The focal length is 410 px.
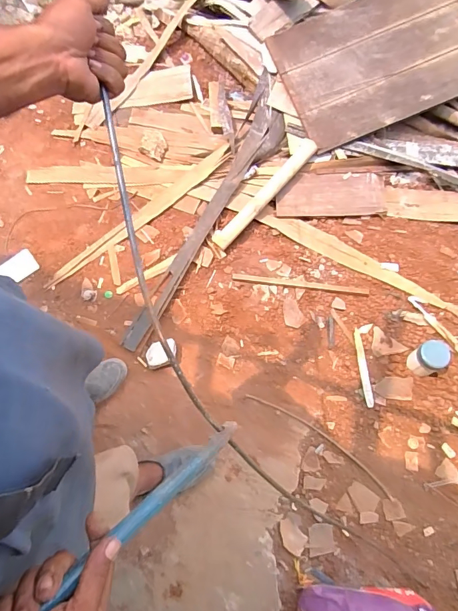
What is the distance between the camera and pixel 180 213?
1.52 m

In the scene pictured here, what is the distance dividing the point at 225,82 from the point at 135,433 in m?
1.46

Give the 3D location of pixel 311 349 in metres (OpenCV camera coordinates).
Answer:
(0.279, 0.145, 1.371)

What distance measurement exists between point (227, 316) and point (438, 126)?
1188 millimetres

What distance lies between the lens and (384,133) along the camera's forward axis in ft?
5.15

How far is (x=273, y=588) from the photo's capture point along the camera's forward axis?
1138 mm

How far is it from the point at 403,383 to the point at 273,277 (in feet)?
1.84

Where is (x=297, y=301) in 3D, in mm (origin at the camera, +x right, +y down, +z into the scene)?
(245, -15, 1430)

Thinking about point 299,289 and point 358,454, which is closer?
point 358,454

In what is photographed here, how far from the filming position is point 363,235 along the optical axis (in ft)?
4.97

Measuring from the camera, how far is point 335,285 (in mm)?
1452

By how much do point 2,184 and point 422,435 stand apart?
5.778 feet

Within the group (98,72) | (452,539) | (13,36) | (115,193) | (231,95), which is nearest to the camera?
(13,36)

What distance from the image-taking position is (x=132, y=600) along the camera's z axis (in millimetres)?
1105

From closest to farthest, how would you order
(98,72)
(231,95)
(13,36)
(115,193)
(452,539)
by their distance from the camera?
(13,36)
(98,72)
(452,539)
(115,193)
(231,95)

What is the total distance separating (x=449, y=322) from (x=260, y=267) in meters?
0.69

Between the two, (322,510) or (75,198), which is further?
(75,198)

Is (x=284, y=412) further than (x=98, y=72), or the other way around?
(x=284, y=412)

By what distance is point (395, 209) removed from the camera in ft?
5.13

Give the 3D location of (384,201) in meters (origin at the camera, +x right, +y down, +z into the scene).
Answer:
(0.615, -0.413, 1.569)

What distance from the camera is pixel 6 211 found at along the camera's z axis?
60.47 inches

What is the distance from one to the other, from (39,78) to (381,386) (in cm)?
126.0

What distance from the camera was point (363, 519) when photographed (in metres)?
1.21
